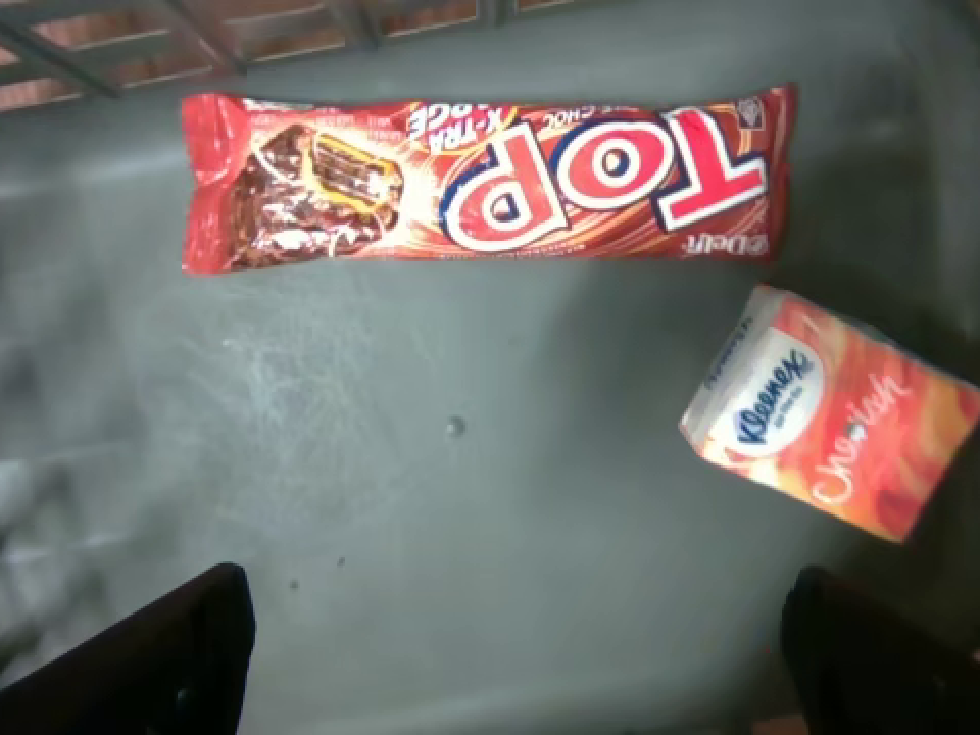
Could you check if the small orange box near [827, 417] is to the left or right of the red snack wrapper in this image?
right
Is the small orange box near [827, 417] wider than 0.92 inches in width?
Yes.
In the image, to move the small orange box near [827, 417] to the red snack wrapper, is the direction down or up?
up
